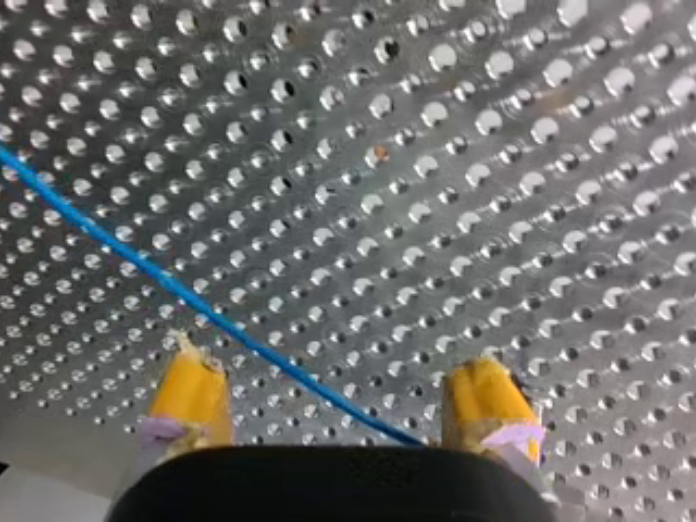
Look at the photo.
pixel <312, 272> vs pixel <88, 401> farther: Pixel <88, 401>
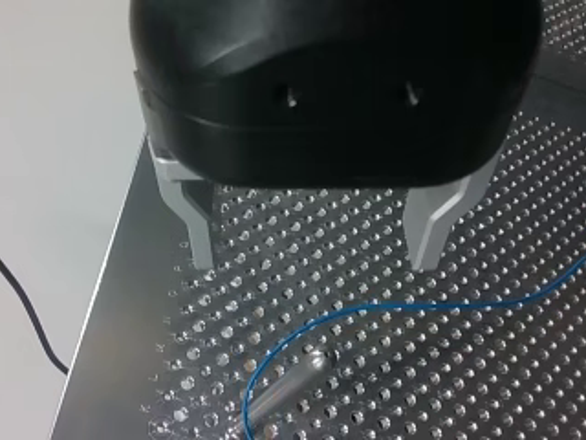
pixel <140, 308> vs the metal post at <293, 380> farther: Pixel <140, 308>
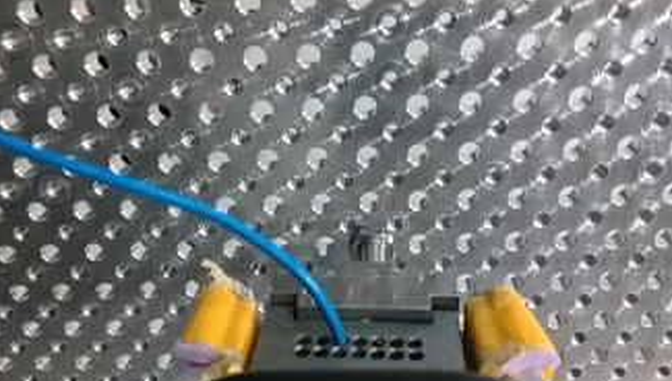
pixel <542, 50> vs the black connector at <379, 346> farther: Pixel <542, 50>
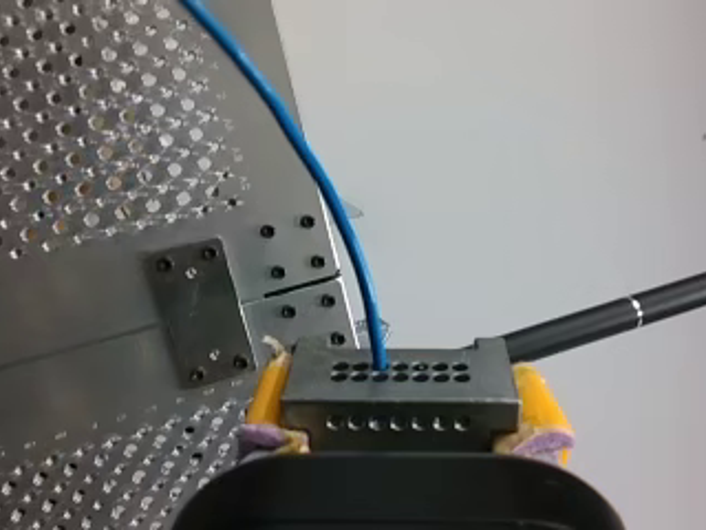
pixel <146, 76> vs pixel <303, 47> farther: Pixel <303, 47>
